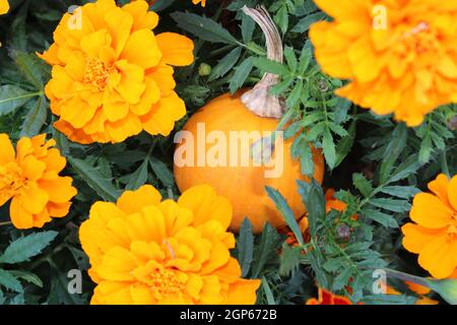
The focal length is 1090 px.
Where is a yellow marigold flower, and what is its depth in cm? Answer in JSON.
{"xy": [165, 250], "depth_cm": 44.6}
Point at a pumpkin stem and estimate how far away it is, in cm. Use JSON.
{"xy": [269, 79], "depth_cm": 51.0}
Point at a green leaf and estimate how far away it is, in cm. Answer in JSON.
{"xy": [203, 27], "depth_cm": 51.8}
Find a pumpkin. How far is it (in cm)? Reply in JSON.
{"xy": [259, 135], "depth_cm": 50.2}
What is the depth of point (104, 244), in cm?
45.2
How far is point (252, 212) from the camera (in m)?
0.514
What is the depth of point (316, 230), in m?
0.494
